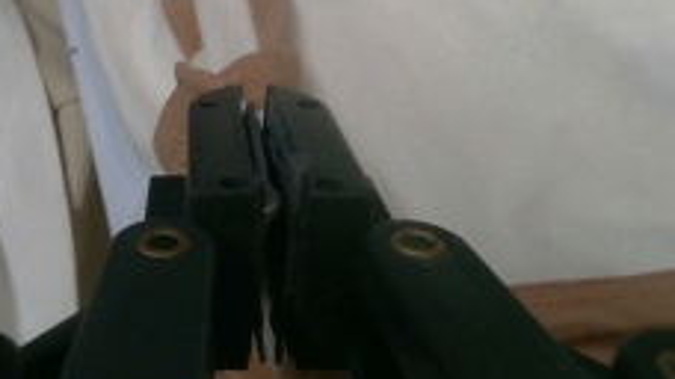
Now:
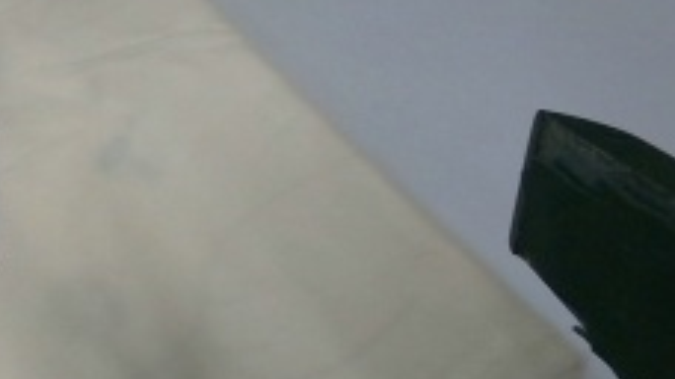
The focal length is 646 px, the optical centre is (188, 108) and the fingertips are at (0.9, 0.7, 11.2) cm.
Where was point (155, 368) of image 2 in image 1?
out of view
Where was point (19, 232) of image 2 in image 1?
out of view
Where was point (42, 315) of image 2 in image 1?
[618, 82]
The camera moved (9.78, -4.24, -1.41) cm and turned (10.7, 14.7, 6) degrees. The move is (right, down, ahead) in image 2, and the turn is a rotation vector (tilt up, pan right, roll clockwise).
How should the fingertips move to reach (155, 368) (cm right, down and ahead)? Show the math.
Match in image 1: out of view, so can't triangulate
Estimated depth ≈ 16.8 cm
Right of the camera = (x - centre x) · depth / focal length = (155 - 188) · 16.8 / 646 = -0.9 cm
Down from the camera = (y - centre y) · depth / focal length = (368 - 108) · 16.8 / 646 = 6.8 cm
From the fingertips = (right, down, depth) - fingertips = (-0.9, 6.8, 16.8) - (0.9, 0.7, 11.2) = (-1.8, 6.1, 5.6) cm
Between the fingers? no
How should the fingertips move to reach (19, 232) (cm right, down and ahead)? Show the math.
Match in image 1: out of view, so can't triangulate
Estimated depth ≈ 19.8 cm
Right of the camera = (x - centre x) · depth / focal length = (19 - 188) · 19.8 / 646 = -5.2 cm
Down from the camera = (y - centre y) · depth / focal length = (232 - 108) · 19.8 / 646 = 3.8 cm
From the fingertips = (right, down, depth) - fingertips = (-5.2, 3.8, 19.8) - (0.9, 0.7, 11.2) = (-6.1, 3.1, 8.6) cm
Between the fingers? no
